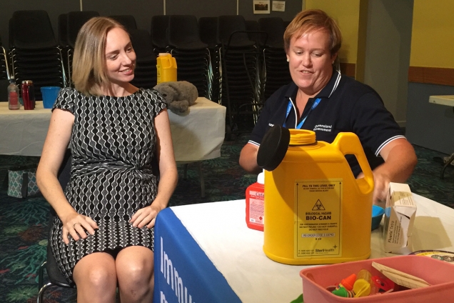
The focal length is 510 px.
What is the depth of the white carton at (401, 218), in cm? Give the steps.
Edges: (403, 183), (396, 253)
Actual size ≈ 13.6 cm
Apparent size = √((403 − 396)² + (253 − 183)²) = 70 px
Depth = focal length × actual size ÷ apparent size = 510 × 13.6 ÷ 70 = 99.1 cm
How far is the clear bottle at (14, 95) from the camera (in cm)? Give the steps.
Edges: (12, 77), (14, 109)
Actual size ≈ 18.7 cm
Apparent size = √((14 − 12)² + (109 − 77)²) = 32 px
Depth = focal length × actual size ÷ apparent size = 510 × 18.7 ÷ 32 = 298.0 cm
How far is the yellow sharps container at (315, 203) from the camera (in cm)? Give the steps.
Edges: (311, 130), (311, 264)
Actual size ≈ 23.9 cm
Apparent size = 264 − 130 = 134 px
Depth = focal length × actual size ÷ apparent size = 510 × 23.9 ÷ 134 = 91.0 cm
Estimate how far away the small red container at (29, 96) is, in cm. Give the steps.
Edges: (26, 80), (29, 109)
Actual size ≈ 17.2 cm
Apparent size = √((29 − 26)² + (109 − 80)²) = 29 px
Depth = focal length × actual size ÷ apparent size = 510 × 17.2 ÷ 29 = 302.5 cm
